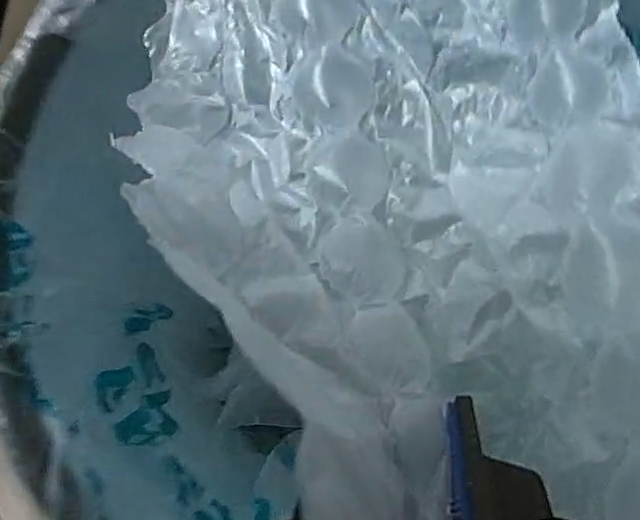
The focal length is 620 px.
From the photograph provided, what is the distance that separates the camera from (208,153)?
0.144 metres

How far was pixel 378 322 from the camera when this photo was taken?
4.80 inches

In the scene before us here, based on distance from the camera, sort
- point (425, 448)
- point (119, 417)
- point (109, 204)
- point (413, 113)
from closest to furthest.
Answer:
point (425, 448) < point (413, 113) < point (119, 417) < point (109, 204)

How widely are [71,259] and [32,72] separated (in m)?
0.057

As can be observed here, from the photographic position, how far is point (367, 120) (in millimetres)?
136

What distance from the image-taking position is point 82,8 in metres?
0.165

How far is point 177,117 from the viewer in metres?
0.148

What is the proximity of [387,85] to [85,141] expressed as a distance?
102 mm

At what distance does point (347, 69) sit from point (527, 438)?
90 mm

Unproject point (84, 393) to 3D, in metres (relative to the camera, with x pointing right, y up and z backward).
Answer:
(-0.066, -0.036, -0.158)

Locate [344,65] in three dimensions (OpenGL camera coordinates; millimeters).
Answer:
(5, 45, -137)

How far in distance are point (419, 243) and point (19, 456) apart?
0.106 m

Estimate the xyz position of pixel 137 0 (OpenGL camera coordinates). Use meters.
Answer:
(-0.059, 0.080, -0.172)

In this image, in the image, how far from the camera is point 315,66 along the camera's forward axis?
13.9cm

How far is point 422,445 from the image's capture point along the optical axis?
0.352ft

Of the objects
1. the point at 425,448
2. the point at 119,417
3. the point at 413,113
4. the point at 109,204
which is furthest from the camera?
the point at 109,204

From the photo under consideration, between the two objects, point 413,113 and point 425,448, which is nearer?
point 425,448

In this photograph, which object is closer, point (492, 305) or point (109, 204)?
point (492, 305)

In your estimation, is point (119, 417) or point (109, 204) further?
point (109, 204)

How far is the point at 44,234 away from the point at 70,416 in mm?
53

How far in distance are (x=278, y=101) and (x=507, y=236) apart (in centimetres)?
6.3

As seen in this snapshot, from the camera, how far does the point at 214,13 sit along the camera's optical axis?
14.3 centimetres

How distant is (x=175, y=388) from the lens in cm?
19.3
